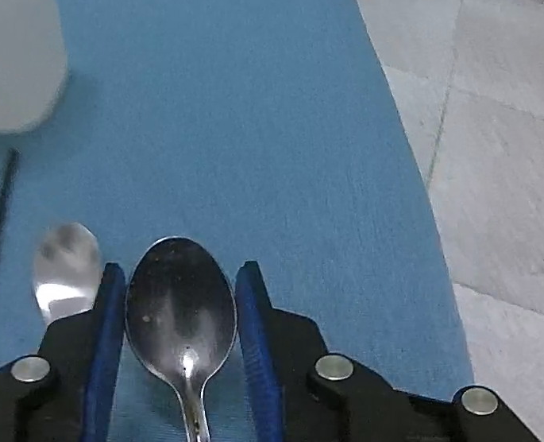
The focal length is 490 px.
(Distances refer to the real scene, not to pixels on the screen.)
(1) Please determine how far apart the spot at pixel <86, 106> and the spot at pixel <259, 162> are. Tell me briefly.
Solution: About 93 millimetres apart.
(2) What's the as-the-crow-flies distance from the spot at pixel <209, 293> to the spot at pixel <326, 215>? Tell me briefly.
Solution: Around 81 millimetres, point to point.
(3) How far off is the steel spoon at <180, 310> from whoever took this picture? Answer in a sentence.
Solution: It's 125 millimetres away.
